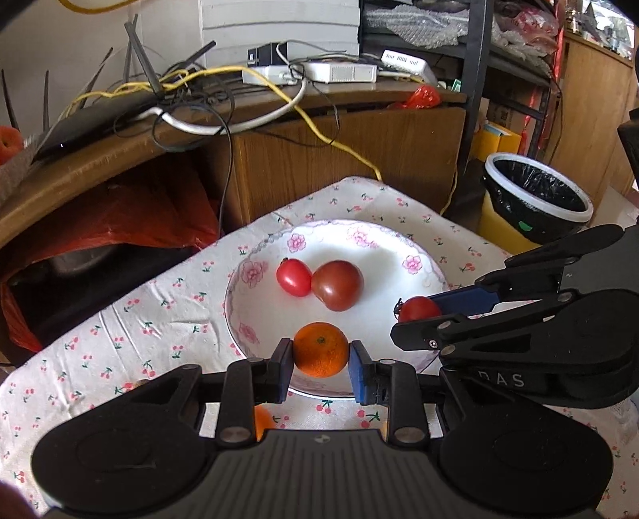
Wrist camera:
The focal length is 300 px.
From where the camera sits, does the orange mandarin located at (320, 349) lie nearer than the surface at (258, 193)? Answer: Yes.
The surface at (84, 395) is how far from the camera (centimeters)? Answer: Approximately 17.1 centimeters.
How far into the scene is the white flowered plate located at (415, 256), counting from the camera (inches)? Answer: Approximately 9.9 inches.
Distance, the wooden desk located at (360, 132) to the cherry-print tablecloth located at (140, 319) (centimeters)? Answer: Approximately 33.2 centimeters.
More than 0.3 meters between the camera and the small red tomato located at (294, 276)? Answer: No.
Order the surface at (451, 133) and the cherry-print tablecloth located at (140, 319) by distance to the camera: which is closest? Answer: The cherry-print tablecloth located at (140, 319).
